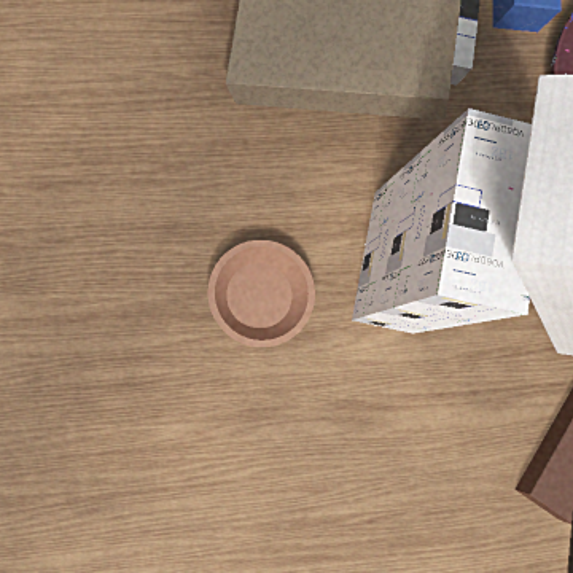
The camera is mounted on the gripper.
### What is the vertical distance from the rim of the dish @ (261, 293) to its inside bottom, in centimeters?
1.3 centimetres.

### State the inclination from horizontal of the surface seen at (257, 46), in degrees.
17°.

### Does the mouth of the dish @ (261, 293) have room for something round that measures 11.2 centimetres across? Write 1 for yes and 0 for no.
0

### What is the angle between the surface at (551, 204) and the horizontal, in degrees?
33°.

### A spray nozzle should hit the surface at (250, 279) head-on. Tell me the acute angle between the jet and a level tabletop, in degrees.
90°.

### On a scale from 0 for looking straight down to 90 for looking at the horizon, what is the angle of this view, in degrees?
11°.

